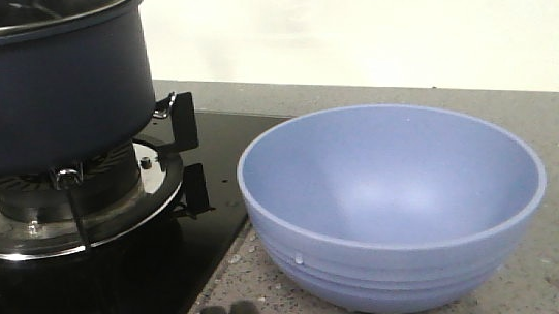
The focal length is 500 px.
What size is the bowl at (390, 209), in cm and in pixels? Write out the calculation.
Actual span ≈ 12.1 cm
Edge pixels: (247, 208), (535, 208)
Span in the image = 535 - 247 = 288 px
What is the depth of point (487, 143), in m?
0.281
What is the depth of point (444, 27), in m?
0.496
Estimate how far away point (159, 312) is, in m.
0.285
